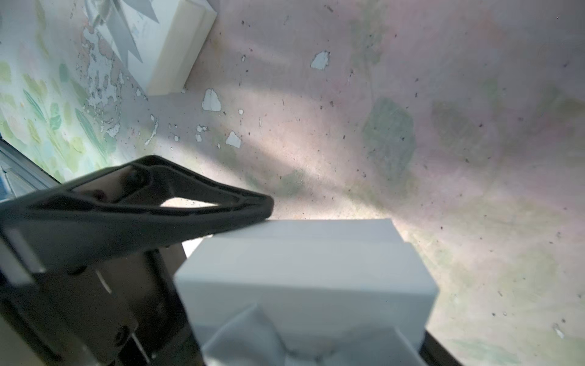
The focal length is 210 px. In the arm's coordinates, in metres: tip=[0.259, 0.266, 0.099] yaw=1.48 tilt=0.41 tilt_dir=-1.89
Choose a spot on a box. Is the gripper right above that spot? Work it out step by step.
Box: at (169, 41)
Going straight down, the gripper lands at: (338, 218)
Gap right in the picture: about -0.114 m
Gap up in the picture: about 0.118 m
Picture right, in the arm's axes = (cos(yaw), sin(yaw)) = (cos(1.48), sin(1.48)) = (0.091, 0.996)
Picture up, in the arm's axes = (-sin(yaw), cos(yaw)) = (-0.996, 0.091)
Move = gap right * picture right + gap up * picture up = -0.114 * (0.091, 0.996) + 0.118 * (-0.996, 0.091) = (-0.128, -0.103) m
New position = tip + move = (0.259, 0.266) + (-0.128, -0.103) = (0.131, 0.163) m
Distance to move = sqrt((-0.128)^2 + (-0.103)^2) = 0.164 m
Lined up (within 0.02 m)? 0.164 >= 0.02, so no
